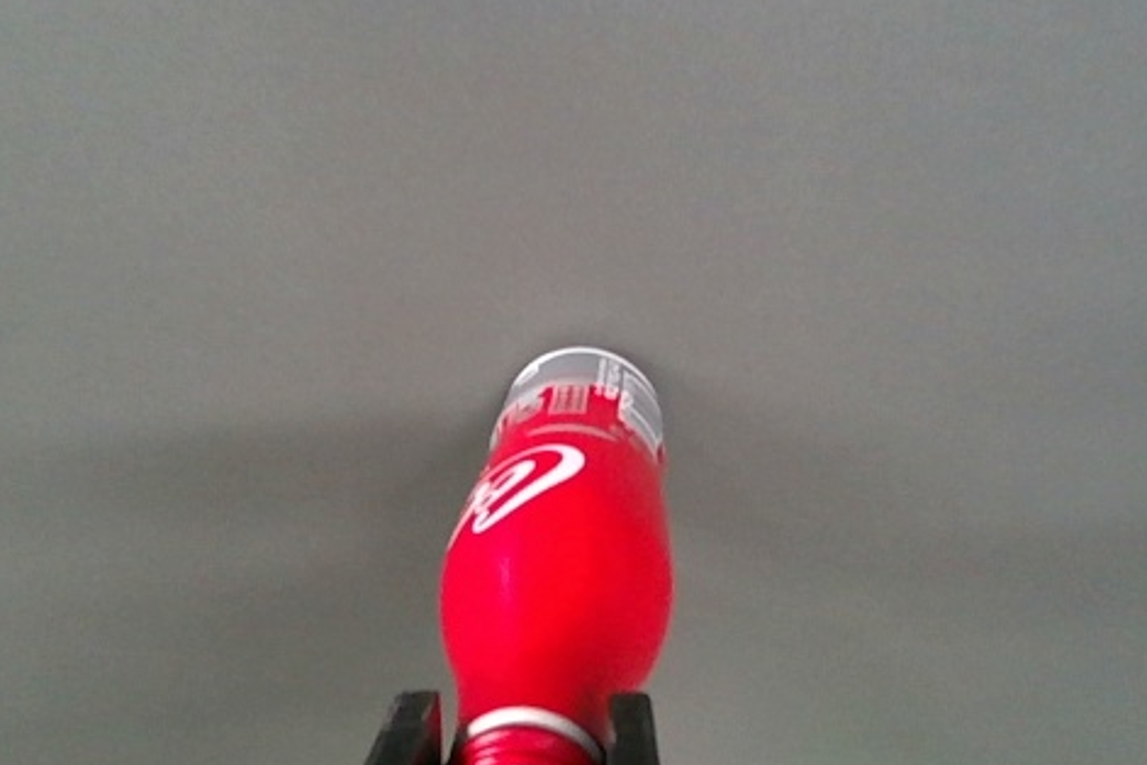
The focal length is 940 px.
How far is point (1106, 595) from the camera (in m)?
0.341
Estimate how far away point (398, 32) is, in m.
0.272
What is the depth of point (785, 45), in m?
0.273
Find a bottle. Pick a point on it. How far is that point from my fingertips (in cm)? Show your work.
Where the fingertips would meet: pixel (509, 745), depth ≈ 15.5 cm
Bottle: pixel (554, 598), depth ≈ 16.6 cm
Ahead = object depth − fingertip depth = 16.6 − 15.5 = 1.1 cm
Right of the fingertips ≈ 0.7 cm
Down from the fingertips ≈ -2.2 cm
Distance = √(ahead² + right² + down²) = √(1.1² + 0.7² + (-2.2)²) = 2.6 cm
